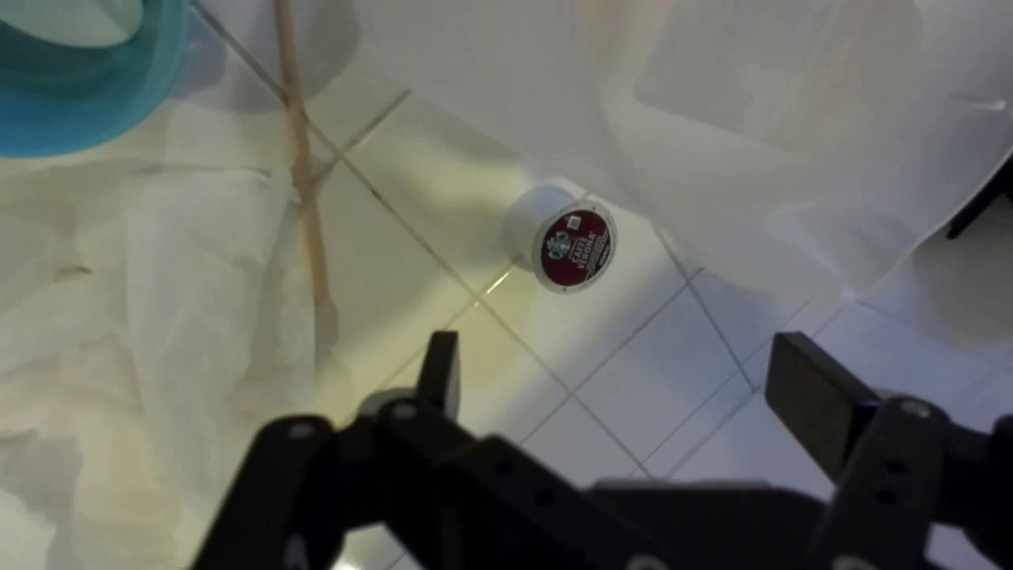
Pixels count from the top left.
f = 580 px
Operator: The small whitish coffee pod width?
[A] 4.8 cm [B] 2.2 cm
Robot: A
